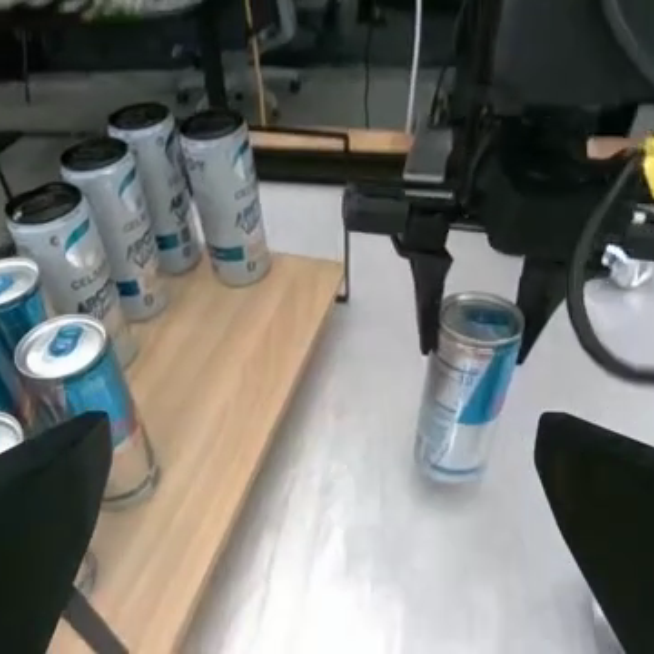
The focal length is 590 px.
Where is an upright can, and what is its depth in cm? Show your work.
Location: (467, 386)
Edge pixels: (428, 379), (506, 397)
Size in the image = sqrt((506 - 428)^2 + (397 - 379)^2) = 80 px
Physical size: about 4.9 cm
Distance from the camera = focal length * physical size / size in the image = 590 * 4.9 / 80 = 36.1 cm
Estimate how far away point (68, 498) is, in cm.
8.8
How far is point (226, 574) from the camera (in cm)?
40.5
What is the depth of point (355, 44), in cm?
333.4
